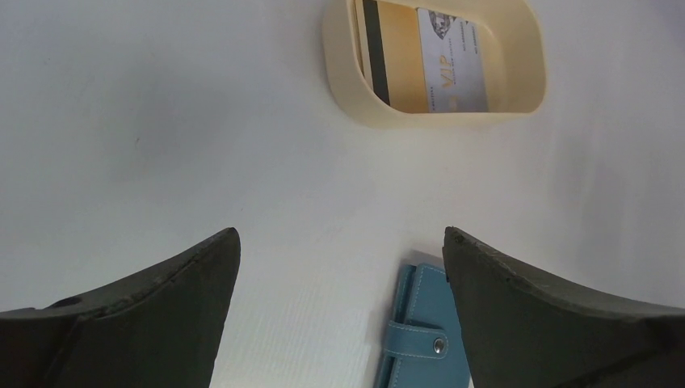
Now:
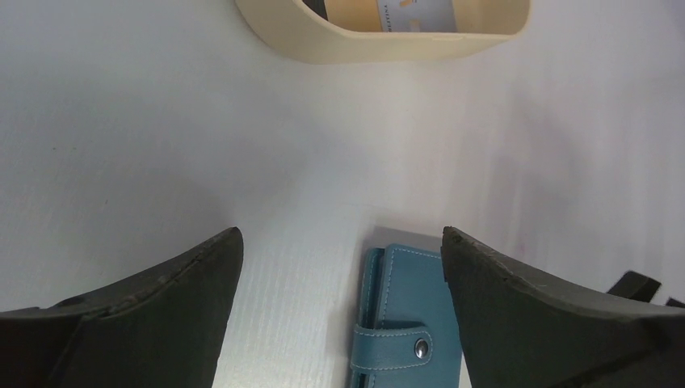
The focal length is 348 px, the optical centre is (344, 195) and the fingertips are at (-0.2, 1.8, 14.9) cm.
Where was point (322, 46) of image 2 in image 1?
[383, 120]
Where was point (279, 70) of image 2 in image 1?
[351, 132]
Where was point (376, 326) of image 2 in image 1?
[405, 323]
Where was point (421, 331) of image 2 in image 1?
[439, 333]
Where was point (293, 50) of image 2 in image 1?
[363, 120]
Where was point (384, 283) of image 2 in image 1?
[413, 291]
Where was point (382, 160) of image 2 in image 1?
[421, 199]
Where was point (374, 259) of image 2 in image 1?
[408, 273]
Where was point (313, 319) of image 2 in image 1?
[357, 314]
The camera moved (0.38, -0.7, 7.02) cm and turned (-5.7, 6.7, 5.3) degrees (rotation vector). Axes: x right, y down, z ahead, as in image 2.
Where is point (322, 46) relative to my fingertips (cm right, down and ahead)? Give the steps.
Same point in image 1: (383, 120)
Lens distortion: small
Without the rotation = (383, 120) rotated by (5.7, -6.7, -5.3) degrees = (334, 82)
Parallax in y = 82 - 46 = 36 px
Pixels from centre = 82 - 195 = -113 px
Depth = (focal length * move down - pixels from centre * move ahead) / parallax = (348 * (-0.7) - (-113) * 7.02) / 36 = (-243.6 - (-793.26)) / 36 = 549.66 / 36 = 15.3 cm
Right of the camera = (x - centre x) * depth / focal length = (322 - 344) * 15.3 / 348 = -1.0 cm
Down from the camera = (y - centre y) * depth / focal length = (46 - 195) * 15.3 / 348 = -6.6 cm
From the fingertips = (right, down, depth) - fingertips = (-1.0, -6.6, 15.3) - (-0.2, 1.8, 14.9) = (-0.8, -8.4, 0.4) cm
Between the fingers? no
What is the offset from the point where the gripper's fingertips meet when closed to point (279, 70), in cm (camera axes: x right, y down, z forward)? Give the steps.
Same point in image 1: (351, 132)
Lens distortion: small
Without the rotation = (351, 132) rotated by (5.7, -6.7, -5.3) degrees = (302, 97)
Parallax in y = 97 - 70 = 27 px
Pixels from centre = 97 - 195 = -98 px
Depth = (focal length * move down - pixels from centre * move ahead) / parallax = (348 * (-0.7) - (-98) * 7.02) / 27 = (-243.6 - (-687.96)) / 27 = 444.36 / 27 = 16.5 cm
Right of the camera = (x - centre x) * depth / focal length = (279 - 344) * 16.5 / 348 = -3.1 cm
Down from the camera = (y - centre y) * depth / focal length = (70 - 195) * 16.5 / 348 = -5.9 cm
From the fingertips = (right, down, depth) - fingertips = (-3.1, -5.9, 16.5) - (-0.2, 1.8, 14.9) = (-2.9, -7.7, 1.6) cm
Between the fingers? no
